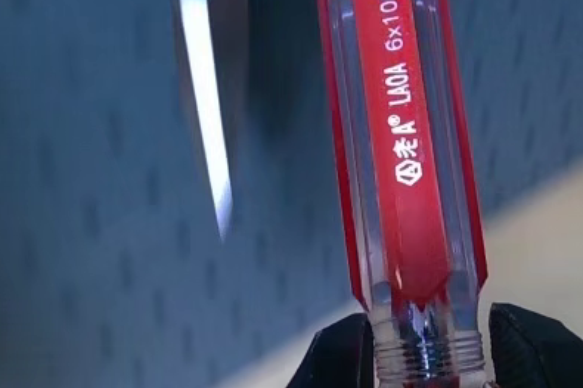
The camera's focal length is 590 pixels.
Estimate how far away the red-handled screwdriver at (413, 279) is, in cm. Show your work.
Real size ≈ 2.3 cm
Edge pixels: (353, 288), (486, 270)
Size in pixels = √((486 − 353)² + (288 − 270)²) = 134 px
Distance = focal length × real size / size in pixels = 590 × 2.3 / 134 = 10.1 cm
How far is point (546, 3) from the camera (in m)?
0.238
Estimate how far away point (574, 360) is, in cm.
7.9
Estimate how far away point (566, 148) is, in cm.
30.1
